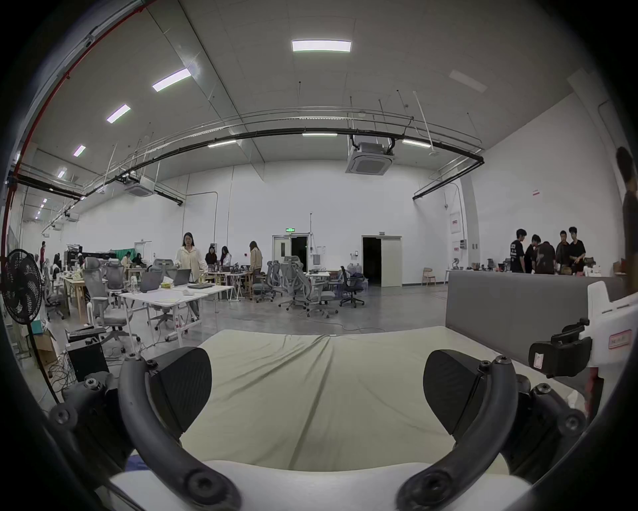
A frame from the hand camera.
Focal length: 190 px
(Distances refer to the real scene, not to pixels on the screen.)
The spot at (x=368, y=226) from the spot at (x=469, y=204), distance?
4.36 metres
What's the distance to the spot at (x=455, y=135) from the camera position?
4.22 metres
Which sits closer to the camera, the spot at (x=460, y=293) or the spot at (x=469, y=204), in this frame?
the spot at (x=460, y=293)
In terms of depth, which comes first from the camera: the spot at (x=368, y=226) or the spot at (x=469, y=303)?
the spot at (x=469, y=303)
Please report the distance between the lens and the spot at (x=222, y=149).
5.81 metres
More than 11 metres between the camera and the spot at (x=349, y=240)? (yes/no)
no
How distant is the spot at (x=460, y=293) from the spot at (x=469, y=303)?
0.14 metres
